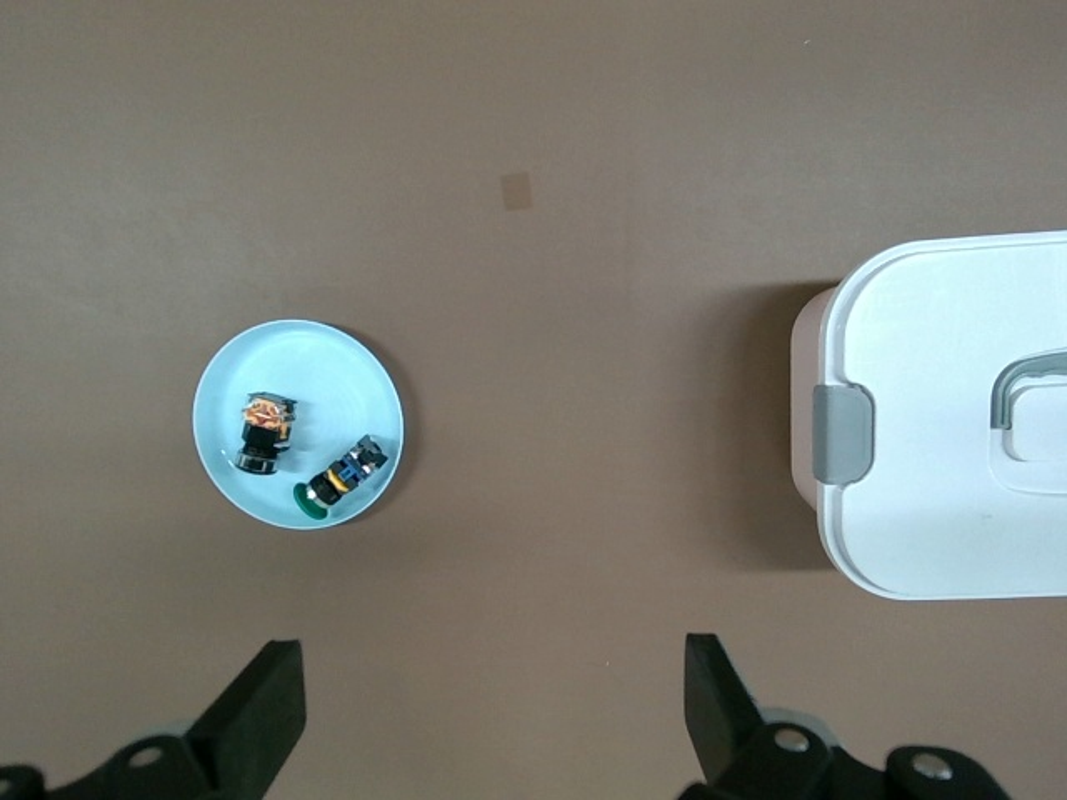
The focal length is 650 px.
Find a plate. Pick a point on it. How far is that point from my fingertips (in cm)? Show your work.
Where the fingertips would meet: at (498, 651), depth ~ 16.4 cm
Plate: at (297, 359), depth ~ 56.5 cm
Forward = object depth - fingertip depth = 56.5 - 16.4 = 40.1 cm
Right of the fingertips ~ -20.1 cm
Down from the fingertips ~ -10.4 cm
Distance = sqrt(forward**2 + right**2 + down**2) = sqrt(40.1**2 + (-20.1)**2 + (-10.4)**2) = 46.0 cm
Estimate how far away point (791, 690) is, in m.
0.597
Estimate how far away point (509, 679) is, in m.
0.603
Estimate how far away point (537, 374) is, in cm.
56.3
